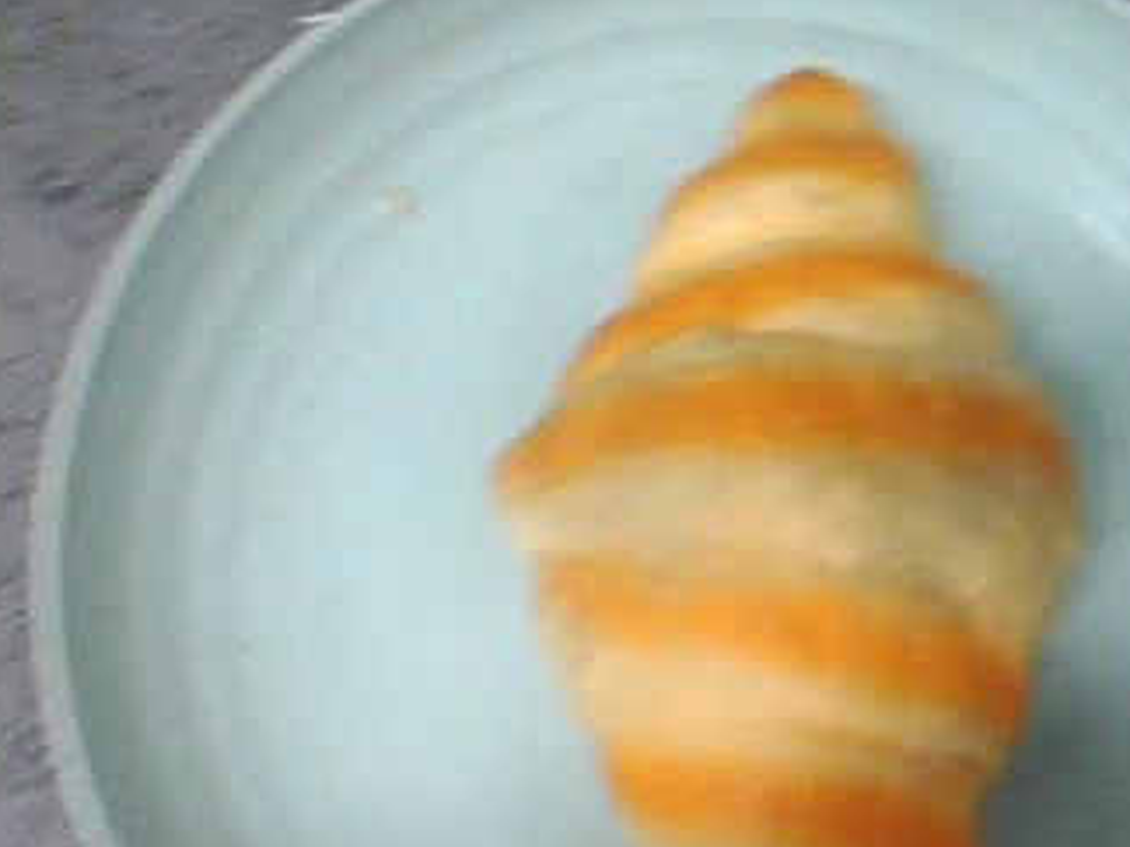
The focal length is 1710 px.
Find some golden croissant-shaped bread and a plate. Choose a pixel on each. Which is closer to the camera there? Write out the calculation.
Golden croissant-shaped bread: pixel (788, 488), depth ≈ 22.6 cm
Plate: pixel (330, 785), depth ≈ 25.9 cm
Depths: 22.6 < 25.9
Closer to the camera: golden croissant-shaped bread
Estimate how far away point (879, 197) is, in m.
0.256
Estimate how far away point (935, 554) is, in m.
0.234
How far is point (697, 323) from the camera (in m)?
0.239
